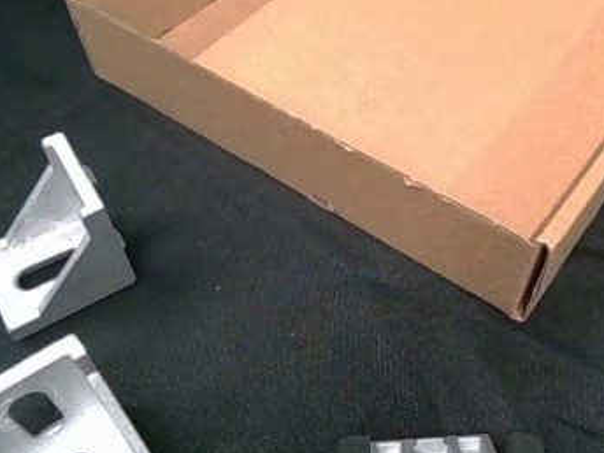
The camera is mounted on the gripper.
The surface at [292, 271] closer than 0.13 m to the lens?
no
Check whether the surface at [492, 158] lies at a greater depth than the surface at [425, 373].
yes
Please tell me whether the surface at [257, 78] or the surface at [362, 169] is farther from the camera. Tell me briefly.
It would be the surface at [257, 78].
Find the real distance, not the image one, between the surface at [311, 257] and the box at [304, 143]. Tell me briefly.
approx 0.039 m
Identify the one closer to the camera: the surface at [262, 25] or the surface at [311, 257]. Tell me briefly.
The surface at [311, 257] sits closer.
What's the distance between the surface at [257, 78] and the surface at [262, 25]? Tell me briefly.
Best guess: 0.035 m.
